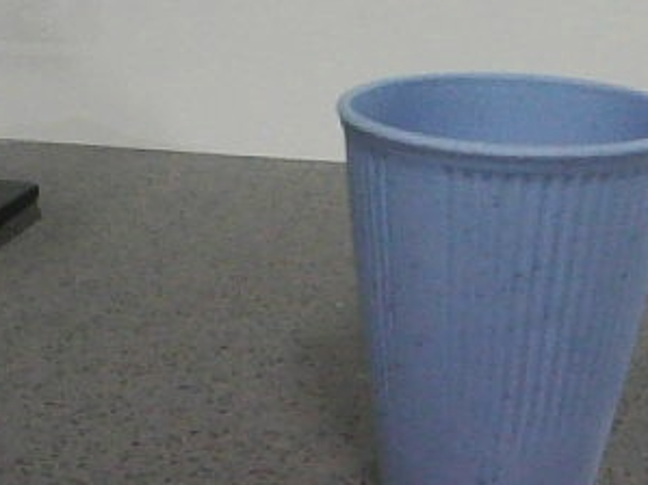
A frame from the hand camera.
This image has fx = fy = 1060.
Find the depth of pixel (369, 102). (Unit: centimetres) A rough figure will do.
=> 27
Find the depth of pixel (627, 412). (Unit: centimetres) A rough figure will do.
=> 33
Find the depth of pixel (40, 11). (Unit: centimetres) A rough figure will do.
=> 60
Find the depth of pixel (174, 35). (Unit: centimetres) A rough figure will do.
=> 59
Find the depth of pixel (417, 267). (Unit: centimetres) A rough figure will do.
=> 23
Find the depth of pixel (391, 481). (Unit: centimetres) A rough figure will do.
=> 27
